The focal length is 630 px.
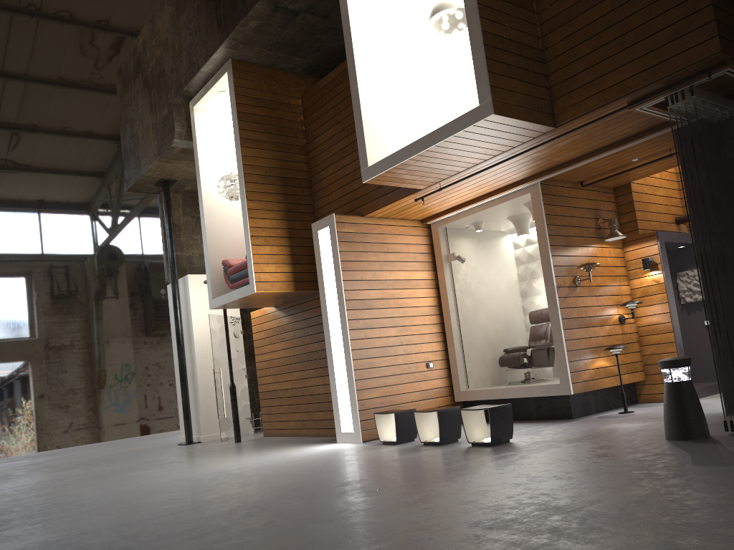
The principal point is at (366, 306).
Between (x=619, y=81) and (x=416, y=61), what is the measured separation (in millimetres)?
2972

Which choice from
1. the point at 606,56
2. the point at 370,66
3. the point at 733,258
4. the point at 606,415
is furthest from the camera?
the point at 606,415

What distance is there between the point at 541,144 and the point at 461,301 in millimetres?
3403

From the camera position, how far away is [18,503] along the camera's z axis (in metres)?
6.56

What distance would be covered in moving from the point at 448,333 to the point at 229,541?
607 centimetres

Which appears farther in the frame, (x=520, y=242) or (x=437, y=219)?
(x=520, y=242)

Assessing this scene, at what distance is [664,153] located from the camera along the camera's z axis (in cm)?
765

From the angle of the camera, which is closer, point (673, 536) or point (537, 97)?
point (673, 536)

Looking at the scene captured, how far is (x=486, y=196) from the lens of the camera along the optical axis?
8507 mm

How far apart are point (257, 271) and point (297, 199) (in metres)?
1.39

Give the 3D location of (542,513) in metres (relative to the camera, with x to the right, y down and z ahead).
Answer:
(0.97, 1.14, 3.49)

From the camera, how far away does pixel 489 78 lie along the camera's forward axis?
5818 mm

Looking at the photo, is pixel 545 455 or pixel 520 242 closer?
pixel 545 455

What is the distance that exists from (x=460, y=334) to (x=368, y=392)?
5.94 ft

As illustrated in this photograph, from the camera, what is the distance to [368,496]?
15.1 ft

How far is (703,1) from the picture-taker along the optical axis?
203 inches

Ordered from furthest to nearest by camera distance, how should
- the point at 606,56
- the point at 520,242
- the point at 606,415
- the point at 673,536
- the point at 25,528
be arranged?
the point at 520,242 → the point at 606,415 → the point at 606,56 → the point at 25,528 → the point at 673,536

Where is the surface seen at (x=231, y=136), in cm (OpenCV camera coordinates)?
(-232, -291, 1086)

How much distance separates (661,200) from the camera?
934 cm

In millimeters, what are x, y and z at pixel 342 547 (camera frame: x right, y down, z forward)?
(-125, 1252, 3299)

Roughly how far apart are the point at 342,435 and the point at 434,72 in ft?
16.1

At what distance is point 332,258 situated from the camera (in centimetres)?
864

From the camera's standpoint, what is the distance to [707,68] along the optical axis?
5331 millimetres
